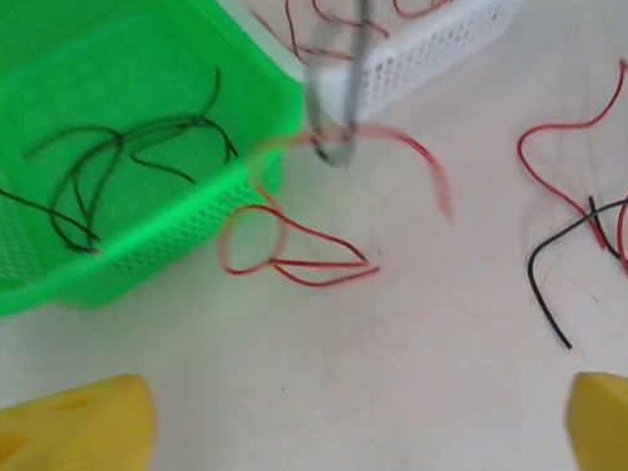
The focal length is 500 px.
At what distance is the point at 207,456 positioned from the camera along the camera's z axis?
329 mm

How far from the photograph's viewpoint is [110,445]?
84 mm

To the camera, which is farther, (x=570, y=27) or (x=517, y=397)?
(x=570, y=27)

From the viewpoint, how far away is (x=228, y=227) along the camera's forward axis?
398mm

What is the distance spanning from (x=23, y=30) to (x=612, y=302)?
1.934ft

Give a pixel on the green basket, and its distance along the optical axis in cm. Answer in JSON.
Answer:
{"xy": [22, 27], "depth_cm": 51.1}

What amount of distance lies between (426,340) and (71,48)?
477 millimetres

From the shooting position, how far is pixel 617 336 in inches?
12.32

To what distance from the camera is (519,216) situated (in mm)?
365

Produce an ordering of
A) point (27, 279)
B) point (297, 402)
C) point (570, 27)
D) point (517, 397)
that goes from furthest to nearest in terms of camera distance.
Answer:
point (570, 27), point (27, 279), point (297, 402), point (517, 397)

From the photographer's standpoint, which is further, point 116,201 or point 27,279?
point 116,201

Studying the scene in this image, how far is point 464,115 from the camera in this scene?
417mm

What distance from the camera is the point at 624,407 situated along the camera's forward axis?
0.073m

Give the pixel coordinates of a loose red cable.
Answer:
(305, 254)

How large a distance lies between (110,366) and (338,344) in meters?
0.165

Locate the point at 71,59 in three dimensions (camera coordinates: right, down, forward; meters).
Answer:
(-0.256, -0.186, 0.534)

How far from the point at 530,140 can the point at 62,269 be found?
1.149 feet

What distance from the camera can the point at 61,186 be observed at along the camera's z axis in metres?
0.449

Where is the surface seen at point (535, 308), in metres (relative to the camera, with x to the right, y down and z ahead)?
(0.151, 0.050, 0.331)
